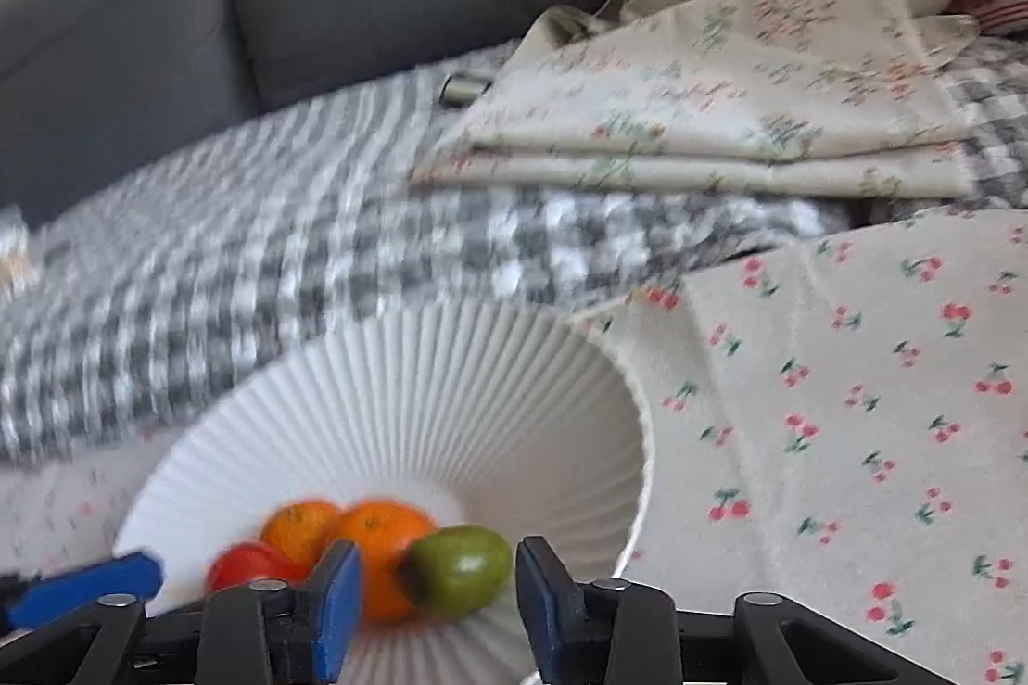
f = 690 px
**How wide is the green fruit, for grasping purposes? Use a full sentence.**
The green fruit measures 0.035 meters across.

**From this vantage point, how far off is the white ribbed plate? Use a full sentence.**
The white ribbed plate sits 0.280 meters from the camera.

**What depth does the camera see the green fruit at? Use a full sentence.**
The green fruit has a depth from the camera of 0.199 meters.

